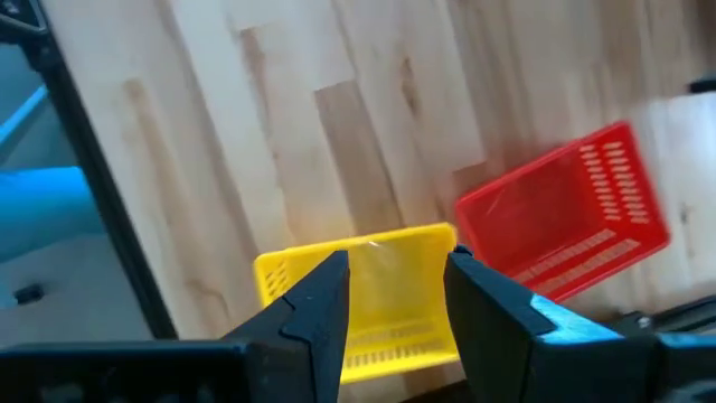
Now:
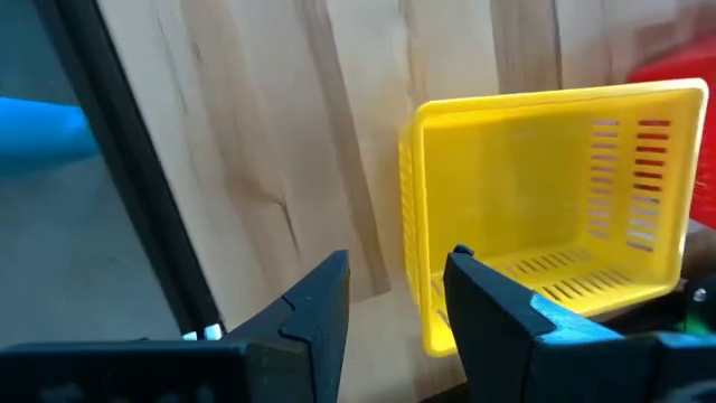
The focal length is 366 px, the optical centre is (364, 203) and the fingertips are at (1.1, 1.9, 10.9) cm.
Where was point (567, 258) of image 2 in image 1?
[420, 327]
